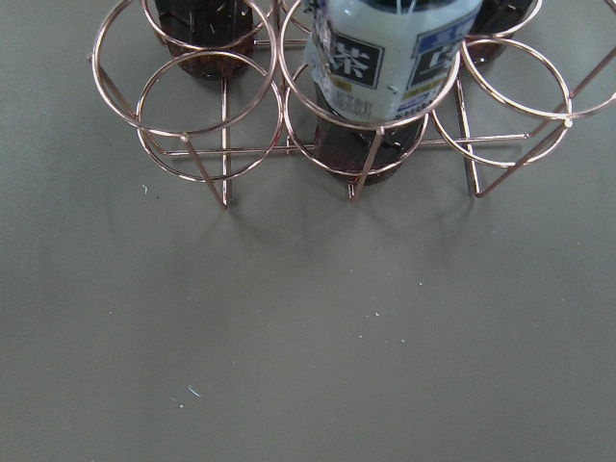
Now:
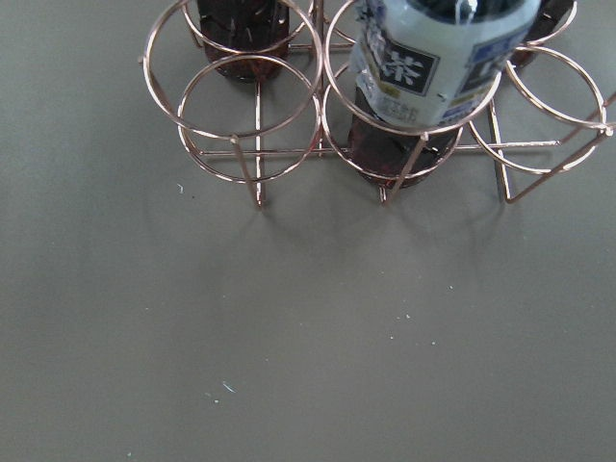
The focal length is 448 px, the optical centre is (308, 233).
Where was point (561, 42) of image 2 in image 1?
[530, 34]
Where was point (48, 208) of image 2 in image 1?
[9, 211]
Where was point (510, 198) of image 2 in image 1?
[479, 193]
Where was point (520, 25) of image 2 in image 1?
[464, 13]
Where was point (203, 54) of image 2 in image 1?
[167, 51]
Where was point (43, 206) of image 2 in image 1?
[4, 209]
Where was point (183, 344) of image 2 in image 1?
[148, 347]
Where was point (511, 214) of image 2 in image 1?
[481, 208]
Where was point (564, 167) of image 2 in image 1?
[528, 161]
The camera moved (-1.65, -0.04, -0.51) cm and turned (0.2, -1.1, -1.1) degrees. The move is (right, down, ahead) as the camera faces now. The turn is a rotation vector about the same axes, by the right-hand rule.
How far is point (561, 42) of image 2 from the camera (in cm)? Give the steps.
Match in image 1: (530, 34)
Lens distortion: small
Without the rotation = (530, 34) rotated by (-0.2, 1.1, 1.1) degrees = (544, 38)
Parallax in x = 544 − 561 = -17 px
Pixels from centre = 544 − 308 = 236 px
Depth = (focal length × move right − pixels from centre × move ahead) ÷ parallax = (448 × (-1.65) − 236 × (-0.51)) ÷ (-17) = (-739.2 − (-120.36)) ÷ (-17) = -618.84 ÷ (-17) = 36.4 cm
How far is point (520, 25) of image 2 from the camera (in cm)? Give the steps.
Match in image 1: (464, 13)
Lens distortion: small
Without the rotation = (464, 13) rotated by (-0.2, 1.1, 1.1) degrees = (478, 17)
Parallax in x = 478 − 520 = -42 px
Pixels from centre = 478 − 308 = 170 px
Depth = (focal length × move right − pixels from centre × move ahead) ÷ parallax = (448 × (-1.65) − 170 × (-0.51)) ÷ (-42) = (-739.2 − (-86.7)) ÷ (-42) = -652.5 ÷ (-42) = 15.5 cm
